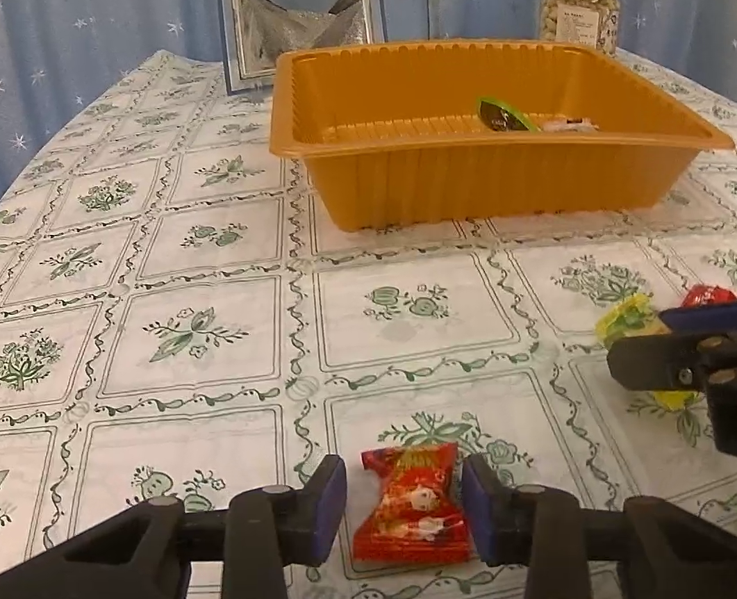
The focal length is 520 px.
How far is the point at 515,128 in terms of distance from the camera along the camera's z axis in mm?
343

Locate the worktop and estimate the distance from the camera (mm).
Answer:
(73, 333), 239 mm

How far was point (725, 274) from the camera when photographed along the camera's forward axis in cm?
24.5

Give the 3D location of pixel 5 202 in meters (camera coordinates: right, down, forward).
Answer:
(-0.328, -0.093, 0.379)

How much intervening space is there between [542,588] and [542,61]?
0.438 metres

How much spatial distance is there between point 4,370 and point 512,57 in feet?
1.413

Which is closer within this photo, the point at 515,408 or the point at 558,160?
the point at 515,408

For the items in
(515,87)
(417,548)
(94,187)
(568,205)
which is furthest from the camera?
(515,87)

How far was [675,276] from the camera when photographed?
0.809ft

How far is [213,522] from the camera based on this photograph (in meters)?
0.090

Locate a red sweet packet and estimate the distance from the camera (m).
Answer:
(410, 506), 0.137 m

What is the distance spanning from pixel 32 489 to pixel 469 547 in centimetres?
17.0

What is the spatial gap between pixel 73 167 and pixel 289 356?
0.340 meters

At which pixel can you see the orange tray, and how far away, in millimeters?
[490, 180], 270 millimeters

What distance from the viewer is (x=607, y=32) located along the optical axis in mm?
512

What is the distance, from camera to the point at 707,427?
0.170 metres

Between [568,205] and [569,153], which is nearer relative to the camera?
[569,153]

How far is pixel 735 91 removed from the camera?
79.9cm

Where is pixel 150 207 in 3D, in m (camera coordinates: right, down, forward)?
(-0.153, -0.066, 0.337)

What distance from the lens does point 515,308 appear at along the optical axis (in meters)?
0.233
